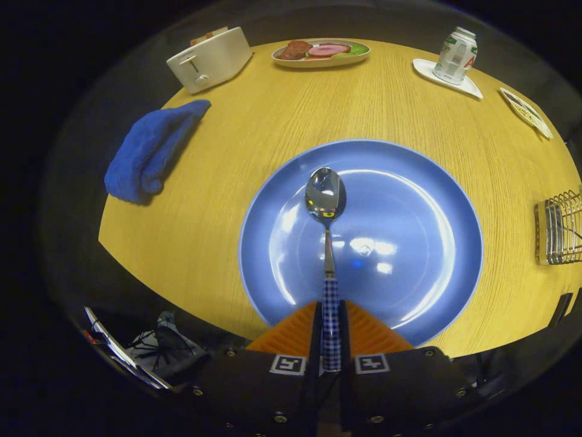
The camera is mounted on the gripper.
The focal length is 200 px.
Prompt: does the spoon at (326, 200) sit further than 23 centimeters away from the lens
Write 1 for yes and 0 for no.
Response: 0

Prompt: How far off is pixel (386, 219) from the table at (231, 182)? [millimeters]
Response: 164

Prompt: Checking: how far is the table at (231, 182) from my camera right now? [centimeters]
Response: 20.8

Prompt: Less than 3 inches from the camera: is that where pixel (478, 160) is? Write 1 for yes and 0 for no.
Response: 0

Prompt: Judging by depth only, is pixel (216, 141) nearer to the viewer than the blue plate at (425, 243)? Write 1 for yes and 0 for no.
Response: 0

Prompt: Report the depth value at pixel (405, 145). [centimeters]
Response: 16.7

